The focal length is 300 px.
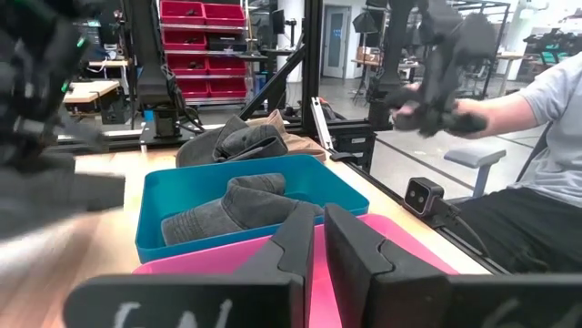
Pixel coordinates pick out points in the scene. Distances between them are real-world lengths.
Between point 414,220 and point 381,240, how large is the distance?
42.5cm

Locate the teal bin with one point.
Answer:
[211, 240]

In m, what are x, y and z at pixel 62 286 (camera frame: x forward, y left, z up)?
(0.321, 0.255, -0.132)

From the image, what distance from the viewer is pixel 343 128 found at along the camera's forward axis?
34.57 inches

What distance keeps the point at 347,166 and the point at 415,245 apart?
0.40m

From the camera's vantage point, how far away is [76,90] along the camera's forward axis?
1971 millimetres

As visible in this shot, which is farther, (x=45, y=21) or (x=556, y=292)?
(x=45, y=21)

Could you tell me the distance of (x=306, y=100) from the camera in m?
0.83

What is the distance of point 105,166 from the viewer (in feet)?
2.06

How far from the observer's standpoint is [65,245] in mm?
385

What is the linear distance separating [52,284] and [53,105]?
0.654ft

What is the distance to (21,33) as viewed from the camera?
295 mm

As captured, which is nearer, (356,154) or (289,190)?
(289,190)

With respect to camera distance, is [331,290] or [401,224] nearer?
[331,290]

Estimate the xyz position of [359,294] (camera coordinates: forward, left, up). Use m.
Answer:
(0.069, -0.015, -0.030)

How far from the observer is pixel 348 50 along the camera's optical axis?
4435 mm

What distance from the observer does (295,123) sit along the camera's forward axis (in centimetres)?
89.1

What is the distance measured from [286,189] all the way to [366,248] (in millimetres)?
435
